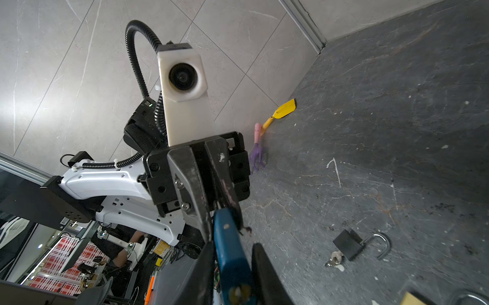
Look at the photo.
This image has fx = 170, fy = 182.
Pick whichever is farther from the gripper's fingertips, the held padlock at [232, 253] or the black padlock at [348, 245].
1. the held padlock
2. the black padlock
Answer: 2. the black padlock
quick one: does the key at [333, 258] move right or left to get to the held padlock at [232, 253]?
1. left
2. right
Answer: 1. left
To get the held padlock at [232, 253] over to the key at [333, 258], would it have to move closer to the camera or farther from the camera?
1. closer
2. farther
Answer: 2. farther
